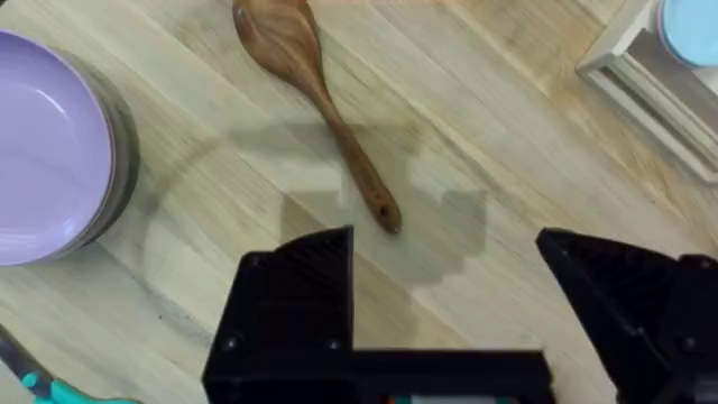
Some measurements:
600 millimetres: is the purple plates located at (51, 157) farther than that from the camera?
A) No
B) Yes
A) No
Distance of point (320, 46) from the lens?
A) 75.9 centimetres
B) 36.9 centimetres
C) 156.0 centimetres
B) 36.9 centimetres
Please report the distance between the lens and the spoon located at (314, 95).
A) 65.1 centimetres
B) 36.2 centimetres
B) 36.2 centimetres
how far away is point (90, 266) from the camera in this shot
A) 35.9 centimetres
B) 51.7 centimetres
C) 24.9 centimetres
A) 35.9 centimetres
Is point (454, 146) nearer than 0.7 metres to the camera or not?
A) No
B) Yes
B) Yes
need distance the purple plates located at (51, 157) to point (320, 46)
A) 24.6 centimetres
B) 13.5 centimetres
A) 24.6 centimetres
